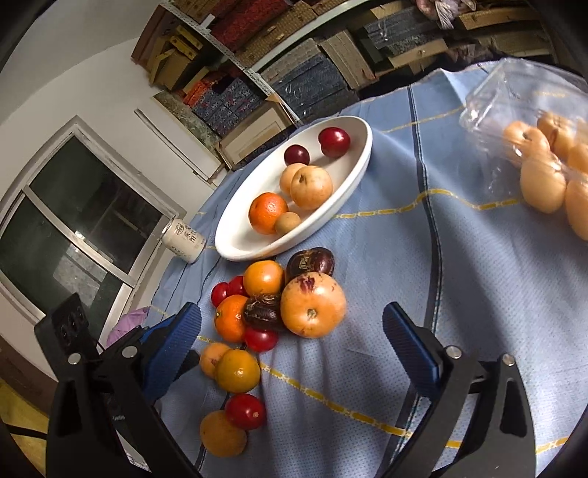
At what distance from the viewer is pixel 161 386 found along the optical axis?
0.06 meters

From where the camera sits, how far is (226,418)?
12.8 centimetres

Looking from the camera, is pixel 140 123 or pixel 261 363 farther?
pixel 140 123

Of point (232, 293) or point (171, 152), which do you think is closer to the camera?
point (232, 293)

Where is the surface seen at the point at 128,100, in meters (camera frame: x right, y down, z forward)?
(-1.180, -1.021, 1.081)

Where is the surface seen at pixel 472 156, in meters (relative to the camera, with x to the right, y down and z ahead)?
(0.162, -0.075, 0.142)

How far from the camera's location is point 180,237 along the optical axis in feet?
1.31

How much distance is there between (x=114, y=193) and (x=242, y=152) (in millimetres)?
944

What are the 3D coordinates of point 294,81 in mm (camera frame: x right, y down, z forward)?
(25, -931, 1083)

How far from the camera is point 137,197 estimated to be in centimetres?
124.3

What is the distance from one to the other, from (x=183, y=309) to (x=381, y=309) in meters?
0.12

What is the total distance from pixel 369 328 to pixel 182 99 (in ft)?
6.33

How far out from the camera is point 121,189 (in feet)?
3.80

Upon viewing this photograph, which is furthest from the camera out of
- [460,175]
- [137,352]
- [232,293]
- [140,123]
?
[140,123]

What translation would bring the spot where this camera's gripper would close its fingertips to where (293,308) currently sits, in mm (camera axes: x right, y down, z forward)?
(1, 6, 9)

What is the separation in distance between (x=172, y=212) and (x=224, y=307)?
146.5 centimetres

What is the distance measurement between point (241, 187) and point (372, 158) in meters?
0.24

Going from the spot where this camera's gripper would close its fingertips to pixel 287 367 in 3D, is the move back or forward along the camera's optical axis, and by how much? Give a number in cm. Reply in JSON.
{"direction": "forward", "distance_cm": 2.4}

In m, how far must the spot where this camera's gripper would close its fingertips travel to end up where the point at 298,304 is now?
0.009

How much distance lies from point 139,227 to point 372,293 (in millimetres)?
1532

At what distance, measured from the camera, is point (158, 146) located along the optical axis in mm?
1272

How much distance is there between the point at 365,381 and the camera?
11.1 centimetres

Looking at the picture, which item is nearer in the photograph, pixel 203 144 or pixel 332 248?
pixel 332 248

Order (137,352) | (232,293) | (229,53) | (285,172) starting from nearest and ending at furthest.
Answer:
(137,352) < (232,293) < (285,172) < (229,53)

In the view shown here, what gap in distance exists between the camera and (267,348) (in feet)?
0.55

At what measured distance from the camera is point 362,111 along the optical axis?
345 millimetres

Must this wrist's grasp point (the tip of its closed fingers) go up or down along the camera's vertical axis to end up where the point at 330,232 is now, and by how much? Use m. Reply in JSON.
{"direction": "up", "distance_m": 0.045}
